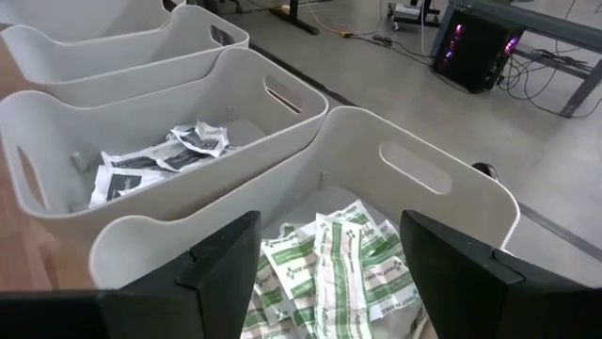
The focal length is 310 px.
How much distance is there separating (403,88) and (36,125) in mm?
2349

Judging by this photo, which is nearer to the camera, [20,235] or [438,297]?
[438,297]

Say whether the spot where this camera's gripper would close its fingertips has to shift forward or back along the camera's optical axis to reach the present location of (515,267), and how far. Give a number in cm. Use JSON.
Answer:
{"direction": "back", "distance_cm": 4.5}

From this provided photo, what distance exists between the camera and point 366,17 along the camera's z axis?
11.551ft

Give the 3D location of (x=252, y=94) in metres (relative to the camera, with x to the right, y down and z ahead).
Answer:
(-0.056, -0.076, 0.310)

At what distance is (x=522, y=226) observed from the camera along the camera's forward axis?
1385mm

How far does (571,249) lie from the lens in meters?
1.31

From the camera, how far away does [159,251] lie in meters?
0.17

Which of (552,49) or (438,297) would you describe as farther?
(552,49)

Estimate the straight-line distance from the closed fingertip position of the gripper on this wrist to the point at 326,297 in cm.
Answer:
6.4

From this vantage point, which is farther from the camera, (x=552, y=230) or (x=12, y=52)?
(x=552, y=230)

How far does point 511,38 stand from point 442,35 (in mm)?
542

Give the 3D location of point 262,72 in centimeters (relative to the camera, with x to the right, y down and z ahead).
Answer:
(-4.3, -9.2, 29.0)

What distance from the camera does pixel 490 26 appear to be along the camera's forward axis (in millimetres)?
2112

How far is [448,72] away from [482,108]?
0.48 m

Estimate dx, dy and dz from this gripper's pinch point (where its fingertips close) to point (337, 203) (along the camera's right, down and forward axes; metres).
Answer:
(0.015, 0.011, 0.154)

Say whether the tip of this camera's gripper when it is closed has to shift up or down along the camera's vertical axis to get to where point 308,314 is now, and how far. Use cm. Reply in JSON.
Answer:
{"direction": "down", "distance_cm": 5.2}

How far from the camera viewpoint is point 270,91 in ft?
0.96

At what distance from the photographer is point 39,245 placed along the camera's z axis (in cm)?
21.2

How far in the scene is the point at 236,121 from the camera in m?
0.33

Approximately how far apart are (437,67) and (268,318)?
281.1 centimetres

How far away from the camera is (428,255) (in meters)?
0.09

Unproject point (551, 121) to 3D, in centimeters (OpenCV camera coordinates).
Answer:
(172.7, -34.4, 214.4)

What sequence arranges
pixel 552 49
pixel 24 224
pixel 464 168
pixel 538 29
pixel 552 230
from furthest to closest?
pixel 552 49
pixel 538 29
pixel 552 230
pixel 24 224
pixel 464 168

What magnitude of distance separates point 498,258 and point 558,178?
2082mm

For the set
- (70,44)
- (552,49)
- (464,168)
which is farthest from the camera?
(552,49)

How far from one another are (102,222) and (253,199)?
0.09 meters
